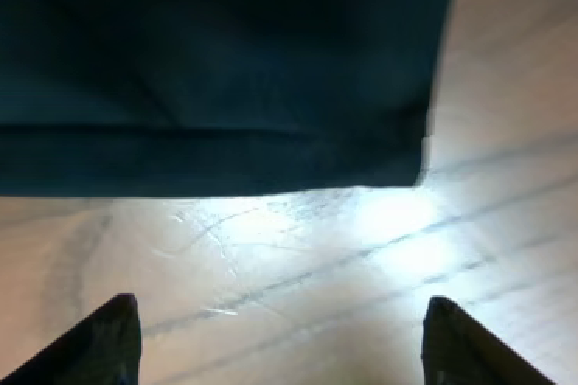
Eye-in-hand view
**Question:** Relative to the gripper, where exactly is the dark garment at pixel (95, 34): left/right, above/below, ahead/behind?
**Answer:** left 1.7 in, up 1.9 in and forward 1.7 in

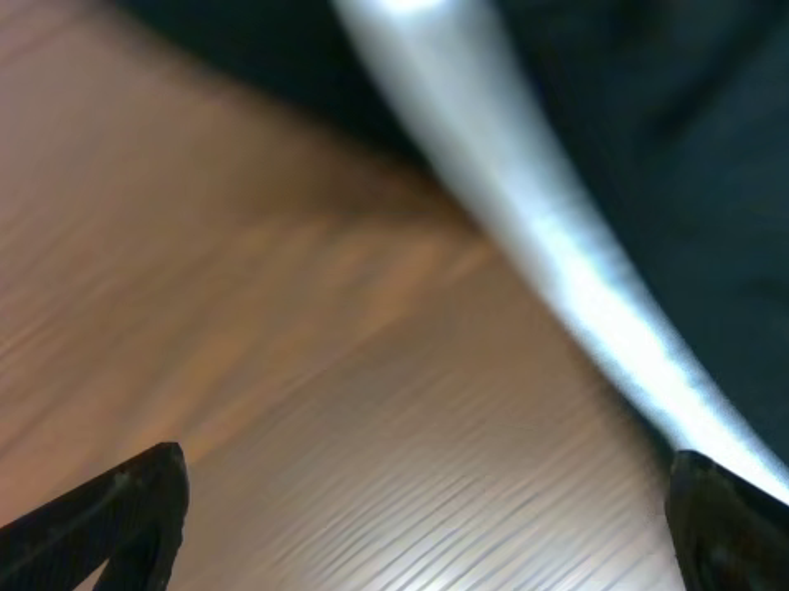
**Question:** Relative to the gripper, where exactly is the dark garment at pixel (753, 116): left/right, above/below, ahead/behind?
**Answer:** right 4.6 in, up 2.0 in and forward 5.1 in

